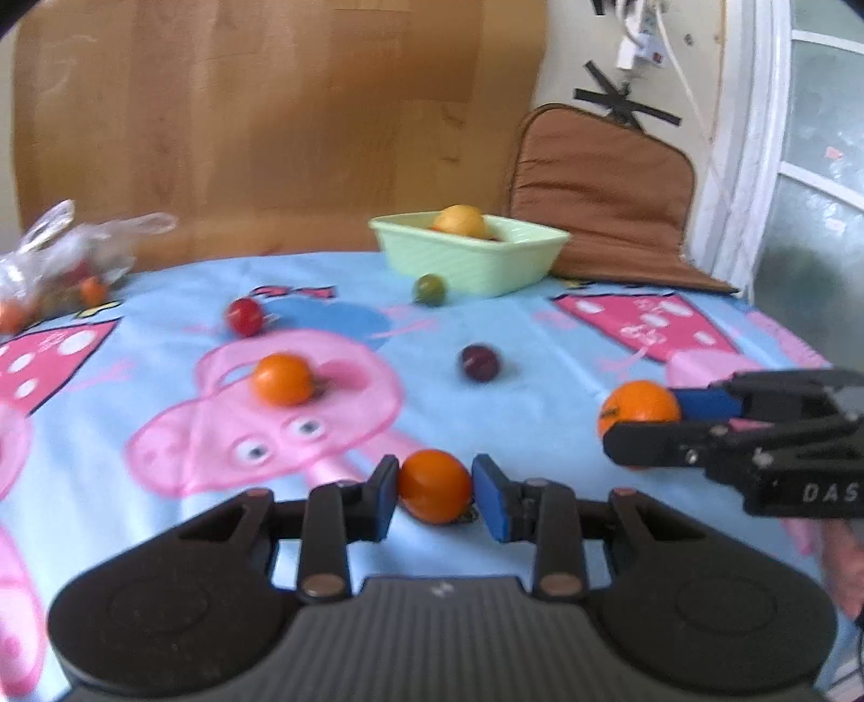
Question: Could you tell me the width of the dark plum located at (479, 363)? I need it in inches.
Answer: approx. 1.1 inches

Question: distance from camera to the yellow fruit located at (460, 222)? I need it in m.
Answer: approx. 0.433 metres

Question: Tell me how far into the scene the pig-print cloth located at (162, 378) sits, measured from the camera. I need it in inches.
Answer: approx. 8.4 inches

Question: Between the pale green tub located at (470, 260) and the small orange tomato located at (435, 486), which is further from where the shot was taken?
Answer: the pale green tub

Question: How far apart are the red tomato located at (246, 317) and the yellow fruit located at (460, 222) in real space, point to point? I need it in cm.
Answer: approx. 27.0 centimetres

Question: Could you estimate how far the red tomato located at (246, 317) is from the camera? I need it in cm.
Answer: approx. 25.8 centimetres

